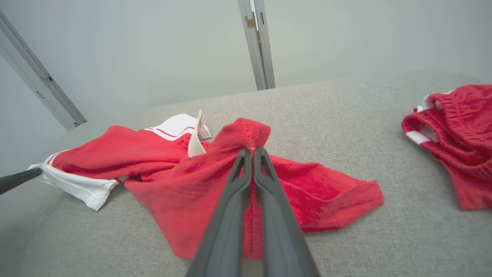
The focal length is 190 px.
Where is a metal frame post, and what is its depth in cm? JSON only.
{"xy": [254, 44], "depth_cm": 66.3}
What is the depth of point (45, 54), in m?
0.810
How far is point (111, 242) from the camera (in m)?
0.214
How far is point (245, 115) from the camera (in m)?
0.353
